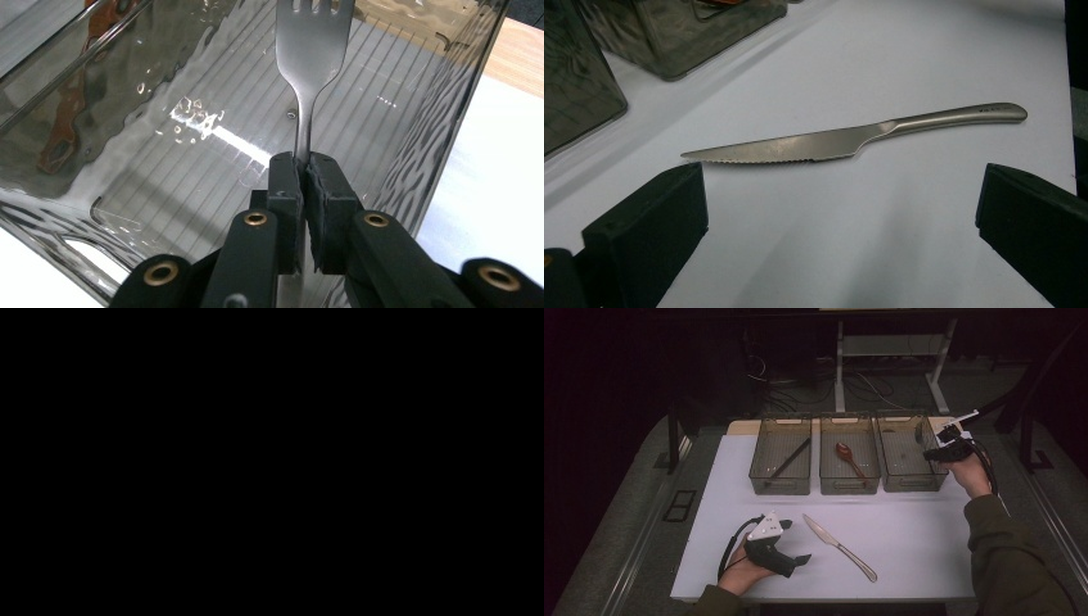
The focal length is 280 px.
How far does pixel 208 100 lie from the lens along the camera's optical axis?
0.666ft

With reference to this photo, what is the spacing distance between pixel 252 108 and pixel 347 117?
6.9cm

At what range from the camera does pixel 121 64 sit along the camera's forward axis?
6.46 inches

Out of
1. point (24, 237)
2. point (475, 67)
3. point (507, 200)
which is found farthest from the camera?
point (507, 200)

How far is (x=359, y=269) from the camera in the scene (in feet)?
0.22

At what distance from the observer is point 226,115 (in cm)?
19.9

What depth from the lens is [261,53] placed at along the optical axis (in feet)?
0.72

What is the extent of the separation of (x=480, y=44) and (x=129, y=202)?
21.9 centimetres

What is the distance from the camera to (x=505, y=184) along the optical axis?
0.18 meters

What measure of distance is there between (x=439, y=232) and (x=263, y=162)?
118 mm

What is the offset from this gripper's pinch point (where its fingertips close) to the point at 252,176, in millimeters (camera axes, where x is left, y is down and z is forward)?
(21, 6, 71)

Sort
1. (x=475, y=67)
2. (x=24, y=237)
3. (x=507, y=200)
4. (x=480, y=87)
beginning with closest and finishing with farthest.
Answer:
(x=24, y=237) → (x=475, y=67) → (x=507, y=200) → (x=480, y=87)

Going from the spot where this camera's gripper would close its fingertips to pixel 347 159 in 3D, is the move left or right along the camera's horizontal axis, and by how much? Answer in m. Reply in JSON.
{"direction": "right", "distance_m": 0.043}

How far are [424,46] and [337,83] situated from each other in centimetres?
8.0

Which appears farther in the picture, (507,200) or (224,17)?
(224,17)

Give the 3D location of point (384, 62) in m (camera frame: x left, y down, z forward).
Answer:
(-0.088, -0.072, 0.216)

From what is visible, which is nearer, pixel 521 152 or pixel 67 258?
pixel 67 258

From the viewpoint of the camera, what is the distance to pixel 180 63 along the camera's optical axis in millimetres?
207

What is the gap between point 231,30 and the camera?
0.736 feet

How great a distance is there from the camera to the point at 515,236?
6.60 inches

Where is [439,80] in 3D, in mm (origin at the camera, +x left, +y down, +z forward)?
(-117, -52, 193)

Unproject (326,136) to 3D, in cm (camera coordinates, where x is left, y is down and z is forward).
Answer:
(-3.9, -1.3, 19.5)

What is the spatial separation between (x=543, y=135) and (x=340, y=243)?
20.6 cm

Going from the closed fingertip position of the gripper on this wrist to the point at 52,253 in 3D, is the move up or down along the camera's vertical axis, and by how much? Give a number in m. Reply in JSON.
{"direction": "down", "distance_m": 0.026}

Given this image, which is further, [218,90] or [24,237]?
[218,90]

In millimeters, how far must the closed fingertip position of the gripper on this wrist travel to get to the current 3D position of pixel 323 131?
92

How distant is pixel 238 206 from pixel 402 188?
96 mm
